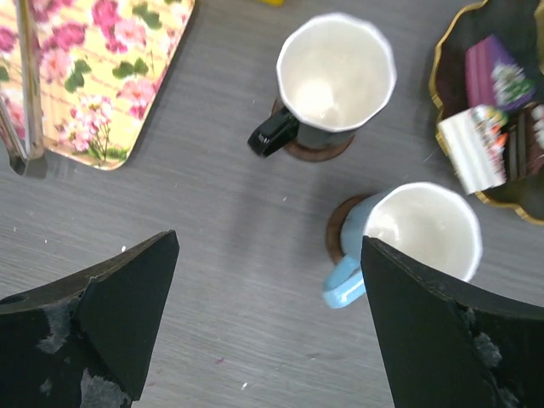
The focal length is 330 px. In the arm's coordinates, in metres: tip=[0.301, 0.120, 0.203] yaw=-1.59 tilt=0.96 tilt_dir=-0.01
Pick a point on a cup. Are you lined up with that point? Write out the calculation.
Cup: pixel (422, 218)
Going straight down, the gripper lands at: (271, 237)
Offset right in the picture: about 0.129 m
Offset up in the picture: about 0.017 m
Picture right, in the arm's axes = (cos(yaw), sin(yaw)) = (cos(-1.59), sin(-1.59)) = (-0.019, -1.000)
Picture up, in the arm's axes = (-sin(yaw), cos(yaw)) = (1.000, -0.019)
Move = offset right * picture right + offset up * picture up = 0.129 * (-0.019, -1.000) + 0.017 * (1.000, -0.019) = (0.015, -0.129) m
New position = tip + move = (0.301, 0.120) + (0.015, -0.129) = (0.316, -0.009) m
Distance to move = sqrt(0.015^2 + (-0.129)^2) = 0.130 m
Lined up (within 0.02 m)? 0.130 >= 0.02, so no
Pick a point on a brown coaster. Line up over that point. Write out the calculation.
Brown coaster: pixel (338, 216)
Going straight down, the gripper lands at: (271, 237)
Offset right in the picture: about 0.069 m
Offset up in the picture: about 0.022 m
Picture right, in the arm's axes = (cos(yaw), sin(yaw)) = (cos(-1.59), sin(-1.59)) = (-0.019, -1.000)
Picture up, in the arm's axes = (-sin(yaw), cos(yaw)) = (1.000, -0.019)
Move = offset right * picture right + offset up * picture up = 0.069 * (-0.019, -1.000) + 0.022 * (1.000, -0.019) = (0.021, -0.069) m
New position = tip + move = (0.301, 0.120) + (0.021, -0.069) = (0.322, 0.051) m
Distance to move = sqrt(0.021^2 + (-0.069)^2) = 0.072 m
Lined up already (within 0.02 m)? 0.072 >= 0.02, so no
